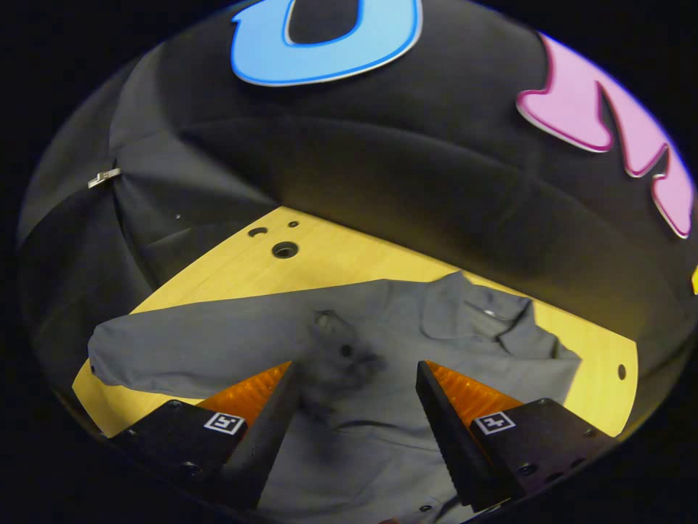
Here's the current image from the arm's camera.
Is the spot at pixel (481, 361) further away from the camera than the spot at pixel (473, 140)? Yes
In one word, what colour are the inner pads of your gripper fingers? Orange
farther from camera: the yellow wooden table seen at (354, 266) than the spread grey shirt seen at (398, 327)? Yes
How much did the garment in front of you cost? I can't tell from this photo.
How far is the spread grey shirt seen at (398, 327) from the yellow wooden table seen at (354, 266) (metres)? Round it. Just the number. 0.17
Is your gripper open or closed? It's open.
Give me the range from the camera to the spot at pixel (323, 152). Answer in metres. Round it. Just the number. 0.36
